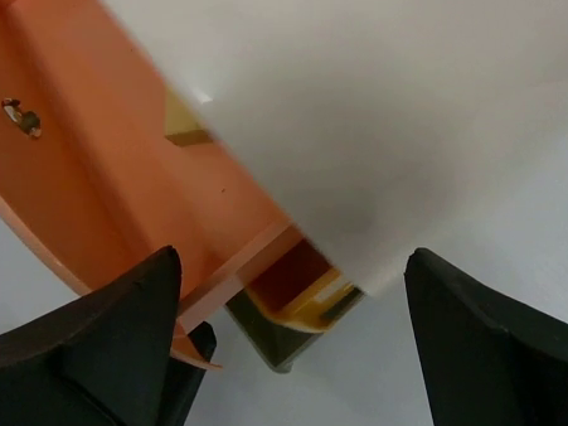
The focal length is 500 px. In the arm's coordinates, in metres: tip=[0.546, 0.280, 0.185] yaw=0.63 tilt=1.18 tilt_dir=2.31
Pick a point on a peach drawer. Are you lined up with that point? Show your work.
Peach drawer: at (0, 23)
Going straight down, the gripper lands at: (375, 304)
Gap right in the picture ~ -0.138 m
Gap up in the picture ~ 0.113 m
Picture right, in the arm's axes = (cos(yaw), sin(yaw)) = (cos(0.63), sin(0.63)) = (0.808, 0.589)
Picture up, in the arm's axes = (-sin(yaw), cos(yaw)) = (-0.589, 0.808)
Move = gap right * picture right + gap up * picture up = -0.138 * (0.808, 0.589) + 0.113 * (-0.589, 0.808) = (-0.178, 0.010) m
Target = tip + move = (0.546, 0.280) + (-0.178, 0.010) = (0.368, 0.290) m
Distance to move = sqrt((-0.178)**2 + 0.010**2) = 0.178 m
Lined up (within 0.02 m)? 0.178 >= 0.02, so no
